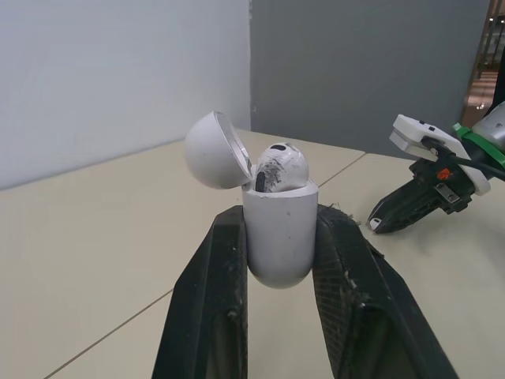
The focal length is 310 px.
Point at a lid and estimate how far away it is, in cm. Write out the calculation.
Location: (218, 162)
Edges: (197, 122), (232, 187)
Span in pixels = √((232 - 197)² + (187 - 122)²) = 74 px
Real span ≈ 1.9 cm
Distance from the camera = focal length · real span / span in pixels = 310 · 1.9 / 74 = 8.0 cm
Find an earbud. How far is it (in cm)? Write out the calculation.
Location: (282, 166)
Edges: (256, 167), (308, 167)
Span in pixels = 308 - 256 = 52 px
Real span ≈ 1.3 cm
Distance from the camera = focal length · real span / span in pixels = 310 · 1.3 / 52 = 7.8 cm
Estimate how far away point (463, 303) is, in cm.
24.1
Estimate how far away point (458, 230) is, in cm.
32.4
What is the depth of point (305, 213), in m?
0.08
